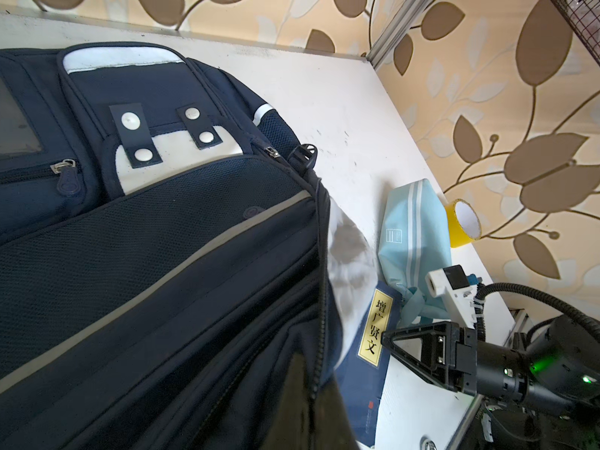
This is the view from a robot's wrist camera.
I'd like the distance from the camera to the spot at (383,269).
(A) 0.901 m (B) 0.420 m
B
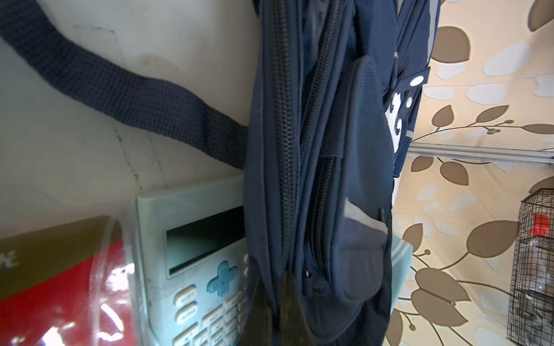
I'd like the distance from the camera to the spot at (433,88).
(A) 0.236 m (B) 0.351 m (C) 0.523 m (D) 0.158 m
C
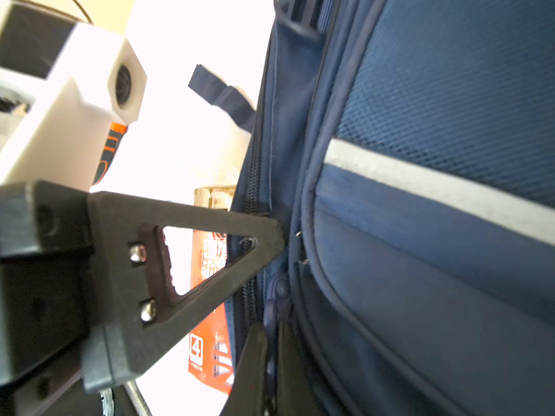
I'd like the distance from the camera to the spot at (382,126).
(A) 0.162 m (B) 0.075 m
B
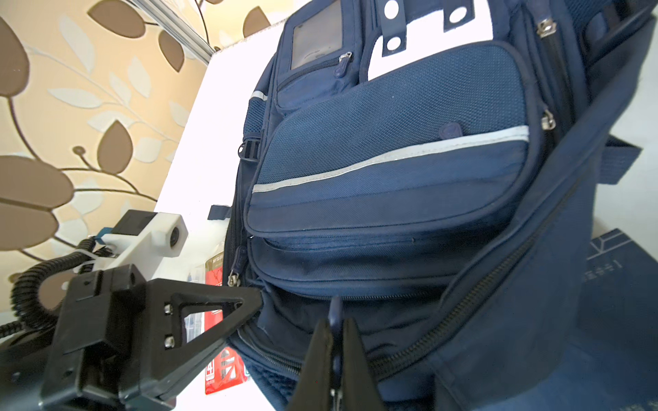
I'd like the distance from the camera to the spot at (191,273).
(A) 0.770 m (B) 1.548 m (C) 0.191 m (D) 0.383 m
D
